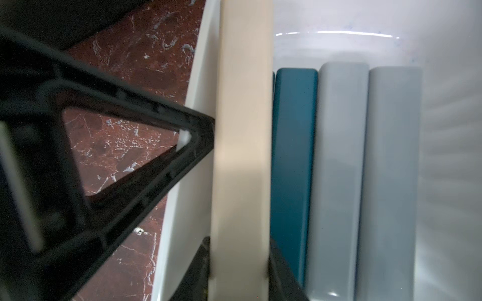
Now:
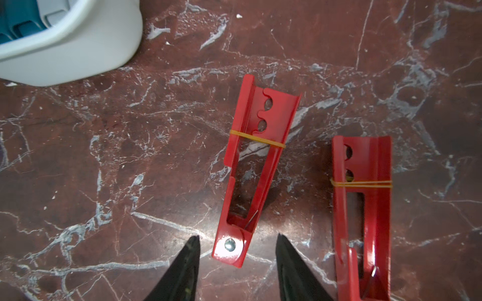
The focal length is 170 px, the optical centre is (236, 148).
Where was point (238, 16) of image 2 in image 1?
out of view
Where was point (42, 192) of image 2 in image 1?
out of view
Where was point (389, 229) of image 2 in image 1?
out of view
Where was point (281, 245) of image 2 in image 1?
on the gripper
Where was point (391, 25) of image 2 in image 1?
out of view
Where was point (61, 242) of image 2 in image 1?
out of view
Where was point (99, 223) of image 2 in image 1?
out of view
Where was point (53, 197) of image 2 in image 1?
out of view
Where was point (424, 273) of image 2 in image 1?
out of view
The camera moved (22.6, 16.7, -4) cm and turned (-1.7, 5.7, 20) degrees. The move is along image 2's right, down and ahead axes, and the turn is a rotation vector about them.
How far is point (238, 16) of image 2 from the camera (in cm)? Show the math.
In image 1: out of view, so can't triangulate
Depth by eye ≈ 16.3 cm
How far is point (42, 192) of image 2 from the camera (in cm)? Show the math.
In image 1: out of view, so can't triangulate
Depth by eye ≈ 18.7 cm
